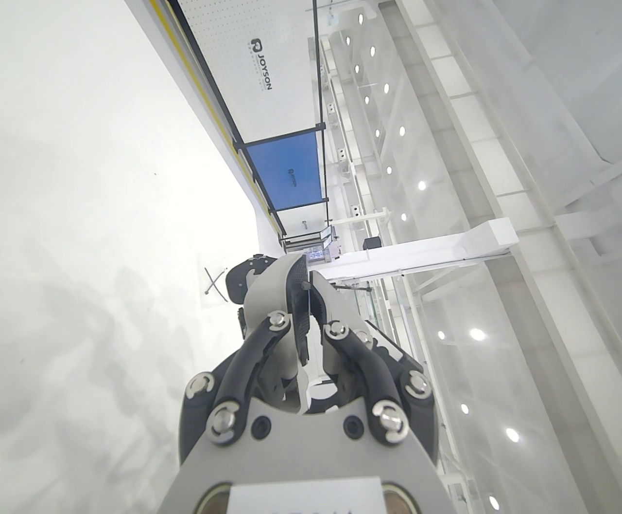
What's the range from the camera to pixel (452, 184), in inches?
~128.7 inches.
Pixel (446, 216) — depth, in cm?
~350.2 centimeters.
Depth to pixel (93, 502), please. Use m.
~0.150 meters.
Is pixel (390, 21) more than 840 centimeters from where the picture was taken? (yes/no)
No.
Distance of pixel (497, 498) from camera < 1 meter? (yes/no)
No.
